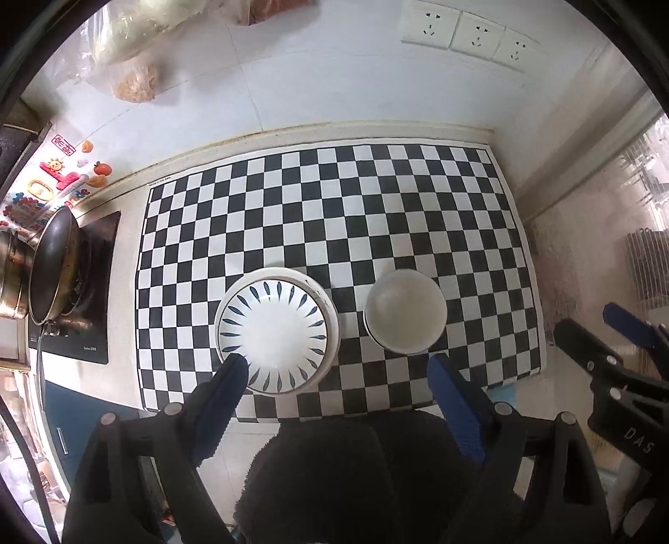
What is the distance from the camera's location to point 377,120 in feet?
1.546

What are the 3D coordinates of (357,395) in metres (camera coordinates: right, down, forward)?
(0.036, 0.189, 0.404)

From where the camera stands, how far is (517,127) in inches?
16.26

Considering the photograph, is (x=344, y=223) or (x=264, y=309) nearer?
(x=264, y=309)

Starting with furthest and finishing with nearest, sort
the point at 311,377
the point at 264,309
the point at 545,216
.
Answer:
the point at 545,216, the point at 264,309, the point at 311,377

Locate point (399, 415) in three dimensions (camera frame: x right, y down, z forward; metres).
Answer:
(0.104, 0.216, 0.372)

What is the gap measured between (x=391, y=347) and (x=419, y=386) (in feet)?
0.473

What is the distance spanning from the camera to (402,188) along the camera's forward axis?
48.5cm

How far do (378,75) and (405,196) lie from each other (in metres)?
0.251

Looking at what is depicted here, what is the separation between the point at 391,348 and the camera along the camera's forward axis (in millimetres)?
325

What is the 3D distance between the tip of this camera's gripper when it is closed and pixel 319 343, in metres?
0.271

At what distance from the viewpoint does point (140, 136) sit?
0.364 metres

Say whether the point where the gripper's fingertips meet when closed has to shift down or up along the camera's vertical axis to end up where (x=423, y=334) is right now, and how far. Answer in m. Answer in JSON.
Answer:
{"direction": "down", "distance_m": 0.035}

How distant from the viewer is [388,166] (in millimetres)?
497

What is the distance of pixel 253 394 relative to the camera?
0.406 meters

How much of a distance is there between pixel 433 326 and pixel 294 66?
47.6cm

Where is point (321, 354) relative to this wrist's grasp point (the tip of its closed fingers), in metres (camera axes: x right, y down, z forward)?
(-0.023, 0.074, 0.254)

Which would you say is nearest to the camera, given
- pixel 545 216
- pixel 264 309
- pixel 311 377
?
pixel 311 377

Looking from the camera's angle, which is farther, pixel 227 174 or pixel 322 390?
pixel 227 174

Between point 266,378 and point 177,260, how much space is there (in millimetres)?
308

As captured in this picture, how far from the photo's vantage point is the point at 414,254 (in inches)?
17.95

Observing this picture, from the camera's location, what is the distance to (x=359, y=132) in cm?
49.3

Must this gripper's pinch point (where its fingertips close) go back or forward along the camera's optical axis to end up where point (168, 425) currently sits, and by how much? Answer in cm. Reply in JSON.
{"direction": "back", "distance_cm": 6.9}

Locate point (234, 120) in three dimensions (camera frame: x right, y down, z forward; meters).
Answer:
(-0.210, -0.336, 0.419)

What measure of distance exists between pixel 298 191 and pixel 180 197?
291mm

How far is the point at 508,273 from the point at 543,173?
0.258m

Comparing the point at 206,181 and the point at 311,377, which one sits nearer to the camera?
the point at 311,377
